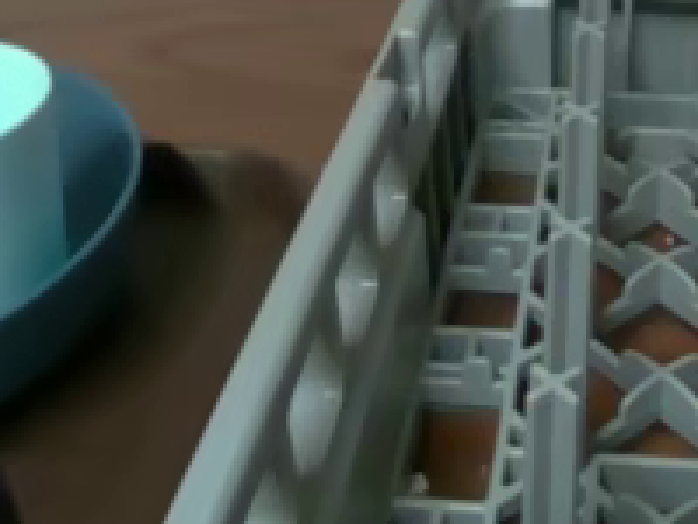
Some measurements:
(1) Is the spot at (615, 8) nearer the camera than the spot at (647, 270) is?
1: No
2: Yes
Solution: 1
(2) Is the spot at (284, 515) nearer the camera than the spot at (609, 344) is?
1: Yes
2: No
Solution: 1
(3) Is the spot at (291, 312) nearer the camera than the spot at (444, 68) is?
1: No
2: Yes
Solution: 2
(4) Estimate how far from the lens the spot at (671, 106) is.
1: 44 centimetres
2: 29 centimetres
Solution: 1
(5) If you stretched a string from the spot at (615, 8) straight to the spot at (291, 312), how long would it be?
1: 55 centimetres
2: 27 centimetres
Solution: 2
